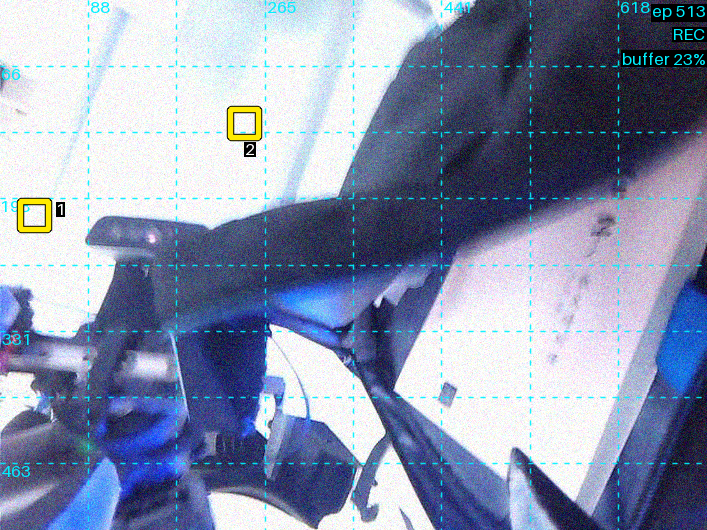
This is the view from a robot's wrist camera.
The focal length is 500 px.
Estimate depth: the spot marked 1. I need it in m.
I'd say 0.583 m.
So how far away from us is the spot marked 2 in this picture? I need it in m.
Approximately 0.666 m.
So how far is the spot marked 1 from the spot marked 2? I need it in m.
That's roughly 0.271 m.
